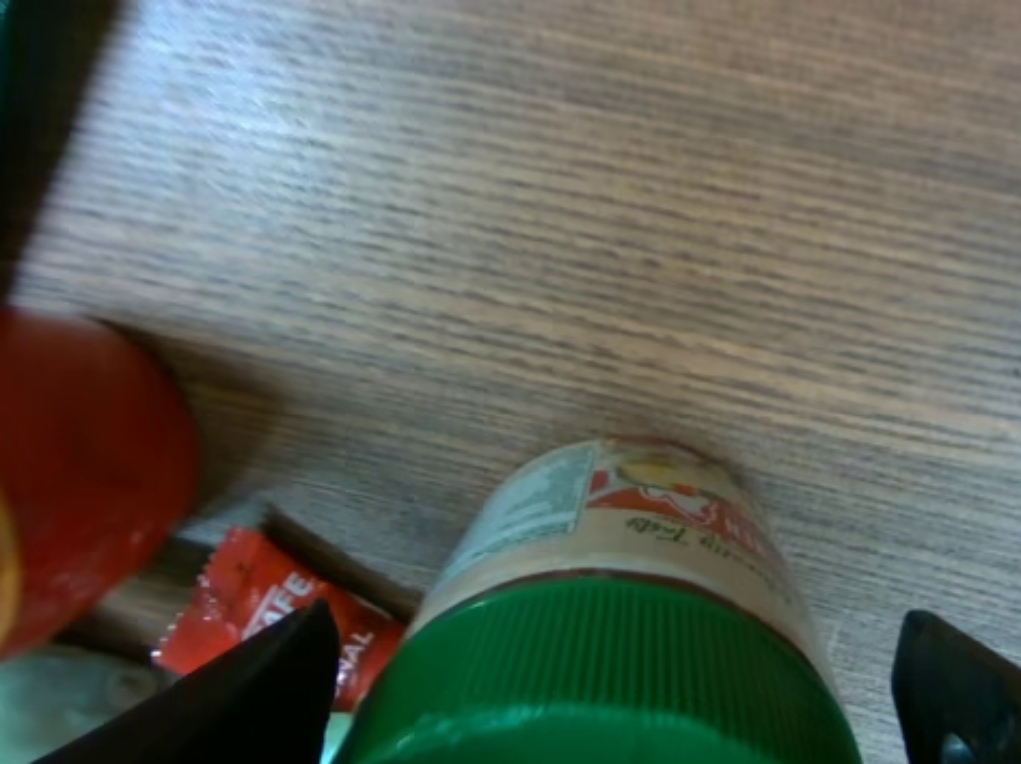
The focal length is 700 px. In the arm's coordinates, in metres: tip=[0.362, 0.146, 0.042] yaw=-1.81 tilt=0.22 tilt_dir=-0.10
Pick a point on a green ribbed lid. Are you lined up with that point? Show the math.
Green ribbed lid: at (603, 691)
Where the gripper would land: (623, 503)
Offset right in the image: about 0.000 m
Offset up in the image: about 0.013 m (measured in the arm's xy plane; from this camera angle, the point appears below the landing spot)
Image right, in the arm's axes = (cos(yaw), sin(yaw)) = (cos(-1.81), sin(-1.81)) = (-0.237, -0.972)
Image up, in the arm's axes = (-sin(yaw), cos(yaw)) = (0.972, -0.237)
Move = offset right * image right + offset up * image up = 0.000 * (-0.237, -0.972) + 0.013 * (0.972, -0.237) = (0.013, -0.003) m
Target = tip + move = (0.362, 0.146) + (0.013, -0.003) = (0.375, 0.143) m
Length of the move = sqrt(0.013^2 + (-0.003)^2) = 0.013 m
Lined up (within 0.02 m)? 0.013 < 0.02, so yes
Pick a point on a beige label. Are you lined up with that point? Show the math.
Beige label: at (622, 519)
Where the gripper would land: (623, 503)
Offset right in the image: about 0.000 m
Offset up in the image: about 0.016 m (measured in the arm's xy plane; from this camera angle, the point appears below the landing spot)
Image right, in the arm's axes = (cos(yaw), sin(yaw)) = (cos(-1.81), sin(-1.81)) = (-0.237, -0.972)
Image up, in the arm's axes = (-sin(yaw), cos(yaw)) = (0.972, -0.237)
Move = offset right * image right + offset up * image up = 0.000 * (-0.237, -0.972) + 0.016 * (0.972, -0.237) = (0.016, -0.004) m
Target = tip + move = (0.362, 0.146) + (0.016, -0.004) = (0.378, 0.142) m
Length of the move = sqrt(0.016^2 + (-0.004)^2) = 0.016 m
Lined up (within 0.02 m)? 0.016 < 0.02, so yes
